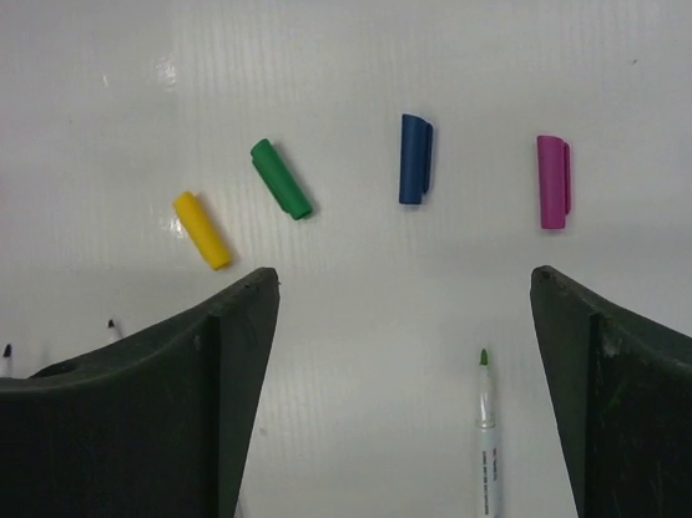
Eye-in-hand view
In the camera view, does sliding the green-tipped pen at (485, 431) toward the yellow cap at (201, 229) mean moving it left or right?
Left.
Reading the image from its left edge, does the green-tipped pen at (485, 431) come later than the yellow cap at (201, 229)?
Yes.
